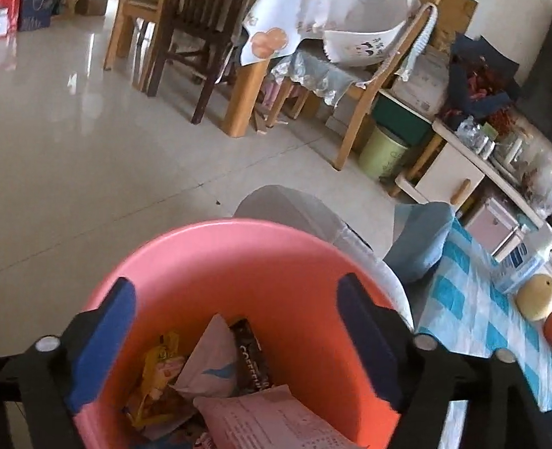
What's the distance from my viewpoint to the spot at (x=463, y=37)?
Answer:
Around 109.8 cm.
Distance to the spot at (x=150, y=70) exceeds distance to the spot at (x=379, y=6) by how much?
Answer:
Just about 22.6 cm.
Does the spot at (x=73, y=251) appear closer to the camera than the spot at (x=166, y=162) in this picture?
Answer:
Yes
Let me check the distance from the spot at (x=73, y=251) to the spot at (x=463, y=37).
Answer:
~180.5 cm
